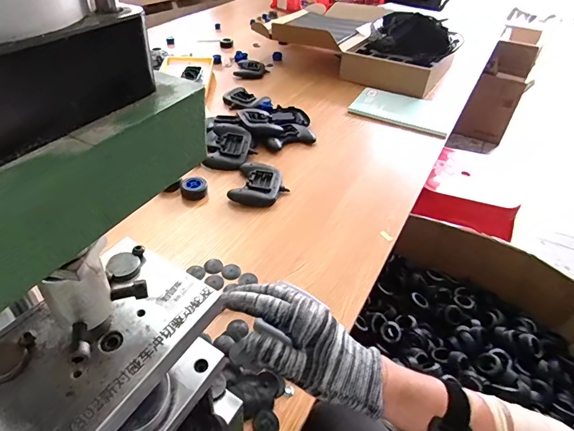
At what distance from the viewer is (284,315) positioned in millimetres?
348

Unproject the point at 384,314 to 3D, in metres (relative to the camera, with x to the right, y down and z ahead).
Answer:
(0.241, 0.244, 1.013)

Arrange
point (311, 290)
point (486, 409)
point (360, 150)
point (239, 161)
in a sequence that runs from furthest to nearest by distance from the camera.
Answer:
point (360, 150), point (239, 161), point (311, 290), point (486, 409)

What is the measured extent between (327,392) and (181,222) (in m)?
0.477

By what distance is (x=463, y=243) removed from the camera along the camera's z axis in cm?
115.4

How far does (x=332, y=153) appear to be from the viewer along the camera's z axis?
1.005m

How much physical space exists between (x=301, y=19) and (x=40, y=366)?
1805 millimetres

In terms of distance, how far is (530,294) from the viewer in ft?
3.588

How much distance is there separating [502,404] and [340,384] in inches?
6.58

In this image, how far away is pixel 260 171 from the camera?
2.708 ft

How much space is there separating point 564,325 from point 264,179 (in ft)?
2.763

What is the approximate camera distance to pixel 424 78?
48.76 inches

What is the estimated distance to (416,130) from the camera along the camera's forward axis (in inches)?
42.49

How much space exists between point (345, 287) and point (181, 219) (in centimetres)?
33.0

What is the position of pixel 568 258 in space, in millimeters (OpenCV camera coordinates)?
(1285, 190, 1905)

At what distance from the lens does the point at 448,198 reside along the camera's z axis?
4.452 ft

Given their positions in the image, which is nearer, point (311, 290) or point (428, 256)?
point (311, 290)

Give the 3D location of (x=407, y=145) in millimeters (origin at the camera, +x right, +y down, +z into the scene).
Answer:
(317, -187, 1044)

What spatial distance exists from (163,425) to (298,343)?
0.122 metres

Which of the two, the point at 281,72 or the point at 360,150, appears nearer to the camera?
the point at 360,150

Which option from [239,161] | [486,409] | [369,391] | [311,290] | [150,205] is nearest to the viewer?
[369,391]

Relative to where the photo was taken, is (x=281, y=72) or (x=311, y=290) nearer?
(x=311, y=290)

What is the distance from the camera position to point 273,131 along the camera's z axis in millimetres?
958
